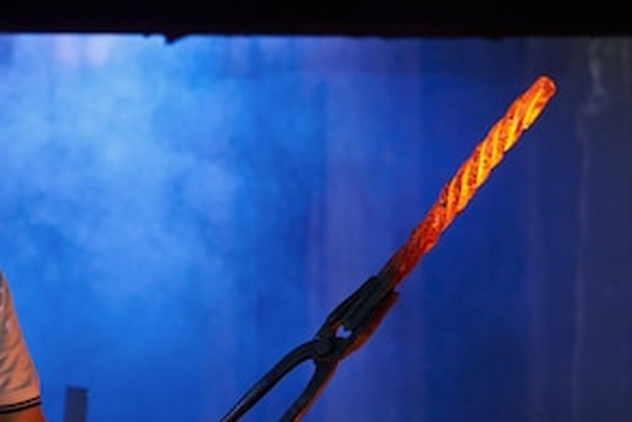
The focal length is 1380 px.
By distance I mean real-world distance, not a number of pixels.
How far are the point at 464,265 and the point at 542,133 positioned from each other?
4.20 feet

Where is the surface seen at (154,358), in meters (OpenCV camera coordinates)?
(-1.41, 1.29, 11.98)

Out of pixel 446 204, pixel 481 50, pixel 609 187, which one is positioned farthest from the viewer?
pixel 481 50

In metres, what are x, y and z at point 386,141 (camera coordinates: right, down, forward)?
(0.59, -0.58, 11.84)

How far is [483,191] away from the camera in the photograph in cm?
1085

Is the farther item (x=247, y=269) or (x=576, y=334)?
(x=247, y=269)

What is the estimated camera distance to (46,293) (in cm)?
1163

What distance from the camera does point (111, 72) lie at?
11.8 meters

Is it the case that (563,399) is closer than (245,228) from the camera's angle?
Yes

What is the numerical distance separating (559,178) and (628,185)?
1386mm

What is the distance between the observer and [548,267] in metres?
10.5

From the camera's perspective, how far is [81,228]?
1171 cm

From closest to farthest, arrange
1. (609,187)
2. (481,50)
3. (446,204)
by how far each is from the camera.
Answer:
1. (446,204)
2. (609,187)
3. (481,50)

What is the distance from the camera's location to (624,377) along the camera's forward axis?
8967mm

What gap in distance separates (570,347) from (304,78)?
3559mm

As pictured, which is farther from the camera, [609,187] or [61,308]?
[61,308]

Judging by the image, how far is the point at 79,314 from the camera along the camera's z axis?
11731mm

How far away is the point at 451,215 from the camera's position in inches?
108

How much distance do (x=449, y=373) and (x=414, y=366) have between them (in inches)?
11.8

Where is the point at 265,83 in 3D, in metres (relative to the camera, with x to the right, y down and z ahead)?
(-0.45, -1.12, 12.20)

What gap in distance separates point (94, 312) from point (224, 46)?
2596 millimetres

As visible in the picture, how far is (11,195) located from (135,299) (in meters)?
1.41

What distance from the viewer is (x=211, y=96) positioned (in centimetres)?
1208
